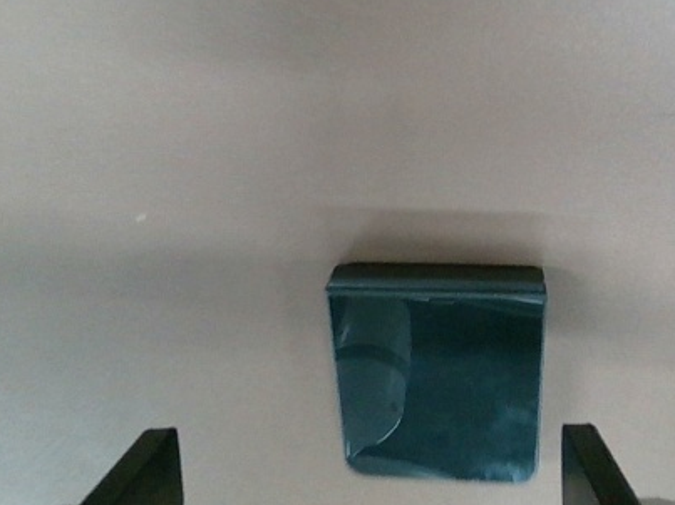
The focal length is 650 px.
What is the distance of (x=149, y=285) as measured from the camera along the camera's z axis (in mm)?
252

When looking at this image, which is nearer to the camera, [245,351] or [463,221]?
[463,221]

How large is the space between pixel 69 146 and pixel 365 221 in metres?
0.105

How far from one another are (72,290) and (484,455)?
16.7cm

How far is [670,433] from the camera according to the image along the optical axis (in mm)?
232

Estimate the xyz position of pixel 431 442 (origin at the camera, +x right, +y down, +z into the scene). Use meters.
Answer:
(0.035, 0.070, 0.242)

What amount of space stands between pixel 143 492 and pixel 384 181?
116mm

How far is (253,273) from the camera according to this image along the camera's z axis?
0.240m

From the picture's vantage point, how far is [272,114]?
20.9 cm

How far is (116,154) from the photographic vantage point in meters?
0.229

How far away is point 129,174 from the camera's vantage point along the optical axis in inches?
9.12

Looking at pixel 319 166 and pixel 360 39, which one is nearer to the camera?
pixel 360 39

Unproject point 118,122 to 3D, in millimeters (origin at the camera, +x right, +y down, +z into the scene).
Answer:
(-73, -44, 223)

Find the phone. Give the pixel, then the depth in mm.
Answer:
[437,375], 226 mm

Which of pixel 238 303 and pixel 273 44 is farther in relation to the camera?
pixel 238 303

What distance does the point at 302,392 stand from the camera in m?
0.261

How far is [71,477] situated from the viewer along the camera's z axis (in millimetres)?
311

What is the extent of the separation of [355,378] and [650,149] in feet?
0.412
